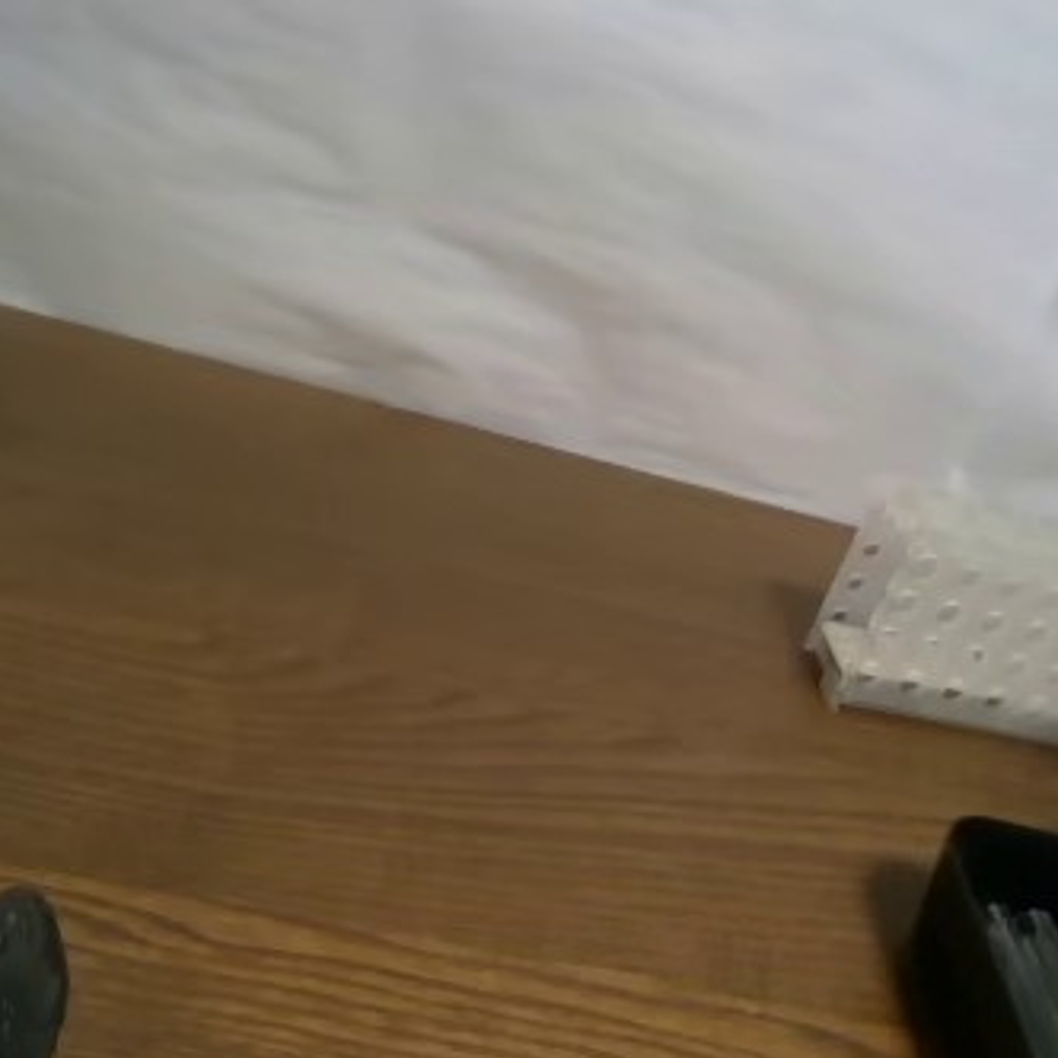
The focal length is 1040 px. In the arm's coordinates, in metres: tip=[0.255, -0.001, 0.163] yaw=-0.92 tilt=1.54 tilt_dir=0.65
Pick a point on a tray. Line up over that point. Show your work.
Tray: pixel (960, 877)
Where the gripper would land: below the image
Error right in the image ≈ 0.157 m
Error up in the image ≈ 0.183 m
Image right, in the arm's axes = (cos(yaw), sin(yaw)) = (cos(-0.92), sin(-0.92)) = (0.606, -0.796)
Image up, in the arm's axes = (-sin(yaw), cos(yaw)) = (0.796, 0.606)
Move = error right × image right + error up × image up = 0.157 × (0.606, -0.796) + 0.183 × (0.796, 0.606) = (0.241, -0.014) m
Goal = tip + move = (0.255, -0.001) + (0.241, -0.014) = (0.496, -0.015) m
Length of the move = √(0.241² + (-0.014)²) = 0.241 m
Lined up before the move (within 0.02 m)? 0.241 ≥ 0.02, so no
